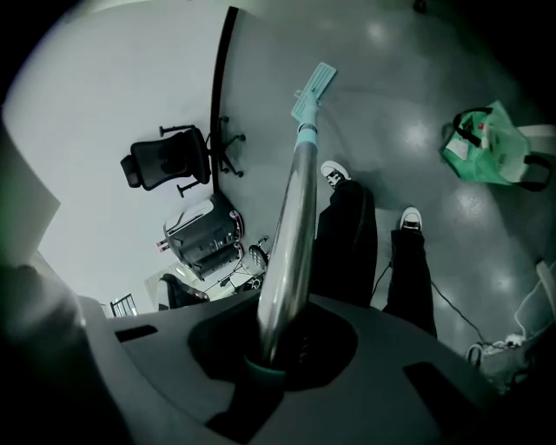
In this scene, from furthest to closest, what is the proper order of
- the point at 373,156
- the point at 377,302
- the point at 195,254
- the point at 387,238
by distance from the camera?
the point at 195,254
the point at 377,302
the point at 387,238
the point at 373,156

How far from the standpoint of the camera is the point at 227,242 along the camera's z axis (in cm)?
204.2

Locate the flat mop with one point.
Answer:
[293,218]

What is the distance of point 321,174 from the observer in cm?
75.0

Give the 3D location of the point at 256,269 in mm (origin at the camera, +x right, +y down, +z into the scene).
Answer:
(-440, 949, 2575)

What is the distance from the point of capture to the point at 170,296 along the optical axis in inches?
7.17

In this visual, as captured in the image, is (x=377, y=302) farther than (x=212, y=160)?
No

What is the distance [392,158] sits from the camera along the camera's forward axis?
17.55 inches

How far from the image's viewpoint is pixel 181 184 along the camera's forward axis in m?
1.558

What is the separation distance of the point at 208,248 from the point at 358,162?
1.987 m

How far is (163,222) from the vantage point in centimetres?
161.4

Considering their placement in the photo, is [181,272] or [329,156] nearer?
[329,156]

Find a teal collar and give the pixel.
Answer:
[268,376]

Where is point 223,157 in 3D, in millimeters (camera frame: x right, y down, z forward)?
(-595, -715, 1285)

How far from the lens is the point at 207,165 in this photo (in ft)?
3.351

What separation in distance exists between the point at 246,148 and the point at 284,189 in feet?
1.976

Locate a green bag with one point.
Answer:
(486, 148)

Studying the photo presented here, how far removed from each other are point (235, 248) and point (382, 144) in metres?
2.649

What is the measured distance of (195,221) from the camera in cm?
169.0

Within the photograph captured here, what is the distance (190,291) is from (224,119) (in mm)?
1616
